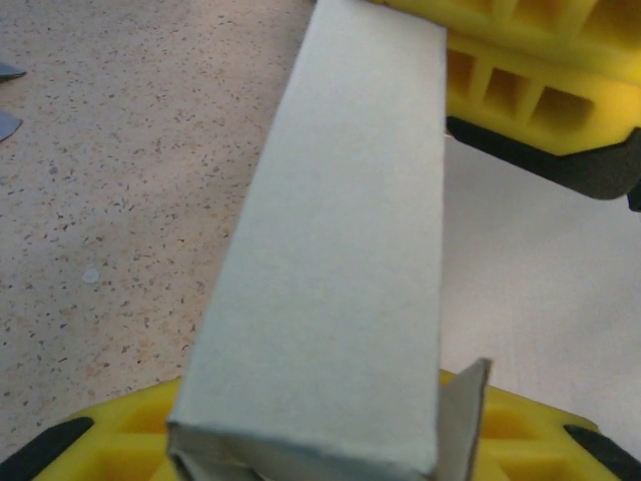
> need distance the spot at (x=269, y=27) to the folded side wall at (x=341, y=261)
Roughly is fine. Don't use digits.
thirty centimetres
> What's the z-distance of the folded side wall at (x=341, y=261) from the camera? Roughly is fine. Don't use digits.
five centimetres
> The spot at (x=269, y=27) vs the spot at (x=606, y=78), which is nearer the lens?
the spot at (x=606, y=78)
> Is the spot at (x=83, y=122) more remote from the camera than the spot at (x=574, y=175)? Answer yes or no.
yes
> For this image, determine the depth of the spot at (x=41, y=104). Roughly is fine. Don't use digits.
twenty-three centimetres
> what depth is the spot at (x=558, y=120) at
Roughly is fine. Don't use digits.
eight centimetres
> 16 centimetres — is the spot at (x=475, y=43) closer than that to the camera? Answer yes or no.
yes
